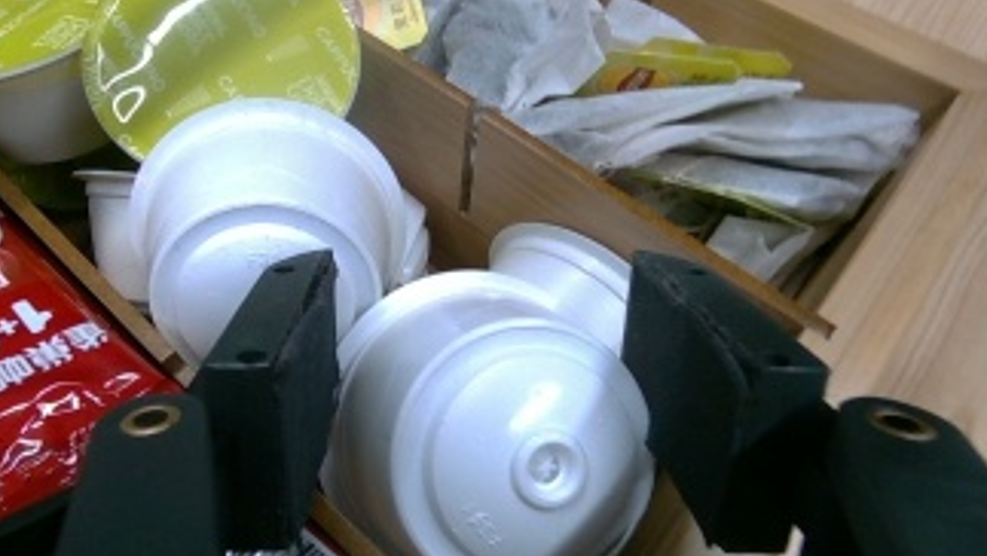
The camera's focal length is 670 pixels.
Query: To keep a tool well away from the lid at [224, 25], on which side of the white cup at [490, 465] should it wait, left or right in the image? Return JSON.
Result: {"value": "right"}
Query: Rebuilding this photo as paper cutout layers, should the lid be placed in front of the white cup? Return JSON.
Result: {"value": "no"}
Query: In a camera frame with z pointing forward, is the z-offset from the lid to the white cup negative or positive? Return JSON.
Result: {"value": "negative"}
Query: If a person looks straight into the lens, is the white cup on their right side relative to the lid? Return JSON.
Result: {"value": "no"}
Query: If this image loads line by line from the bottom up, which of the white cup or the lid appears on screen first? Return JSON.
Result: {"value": "the white cup"}
